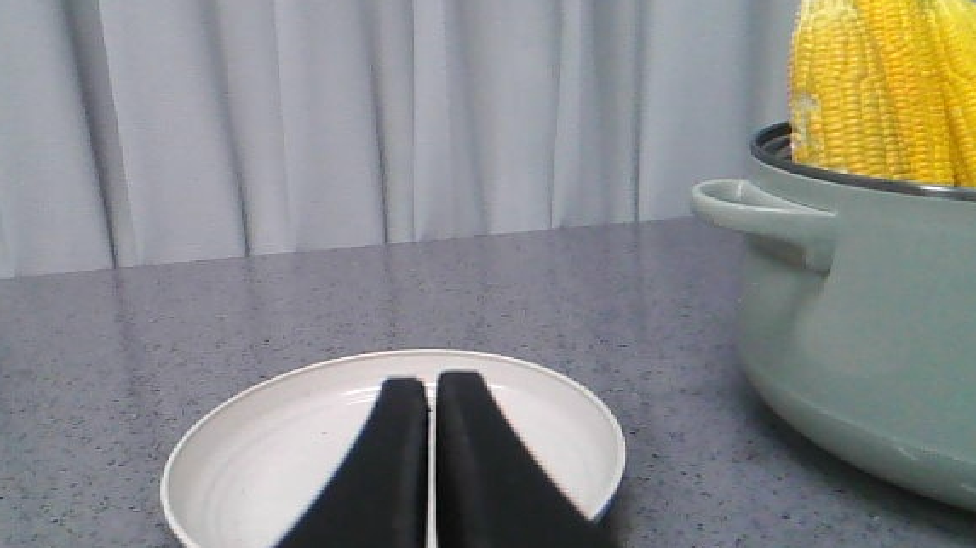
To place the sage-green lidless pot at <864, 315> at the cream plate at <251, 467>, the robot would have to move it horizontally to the left in the image.
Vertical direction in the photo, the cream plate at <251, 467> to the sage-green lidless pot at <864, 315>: up.
